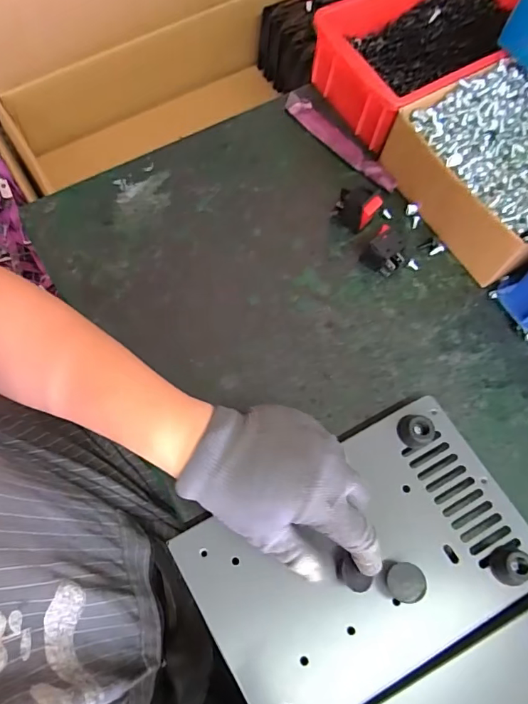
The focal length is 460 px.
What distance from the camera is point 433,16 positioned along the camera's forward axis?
1.757ft

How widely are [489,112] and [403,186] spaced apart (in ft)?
0.276

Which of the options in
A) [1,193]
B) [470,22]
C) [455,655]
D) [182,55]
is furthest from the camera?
[182,55]

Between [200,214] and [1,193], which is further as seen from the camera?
[1,193]

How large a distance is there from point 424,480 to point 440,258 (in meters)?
0.207

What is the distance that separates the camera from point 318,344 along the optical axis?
39.9cm

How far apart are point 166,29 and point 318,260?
1.706ft

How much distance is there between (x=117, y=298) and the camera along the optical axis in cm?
39.6

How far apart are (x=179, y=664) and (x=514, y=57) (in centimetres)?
63.9

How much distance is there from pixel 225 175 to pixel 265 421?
275 mm

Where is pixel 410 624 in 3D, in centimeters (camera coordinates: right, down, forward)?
(9.4, 18.6, 29.4)

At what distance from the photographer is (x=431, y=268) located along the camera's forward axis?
1.456 ft

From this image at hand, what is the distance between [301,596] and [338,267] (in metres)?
0.279

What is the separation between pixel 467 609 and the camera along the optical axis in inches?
11.96

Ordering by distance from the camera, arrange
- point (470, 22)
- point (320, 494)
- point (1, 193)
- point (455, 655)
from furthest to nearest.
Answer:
point (1, 193) → point (470, 22) → point (455, 655) → point (320, 494)

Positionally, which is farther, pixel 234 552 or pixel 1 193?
pixel 1 193

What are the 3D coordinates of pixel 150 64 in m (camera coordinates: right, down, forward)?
(-0.183, -0.415, 0.751)

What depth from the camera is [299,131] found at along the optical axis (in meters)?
0.502

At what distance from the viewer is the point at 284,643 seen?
28.1 centimetres

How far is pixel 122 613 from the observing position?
330 mm

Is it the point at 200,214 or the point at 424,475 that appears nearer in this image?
the point at 424,475

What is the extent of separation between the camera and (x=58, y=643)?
265 millimetres

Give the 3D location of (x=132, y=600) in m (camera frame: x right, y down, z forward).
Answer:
(-0.115, 0.217, 0.351)
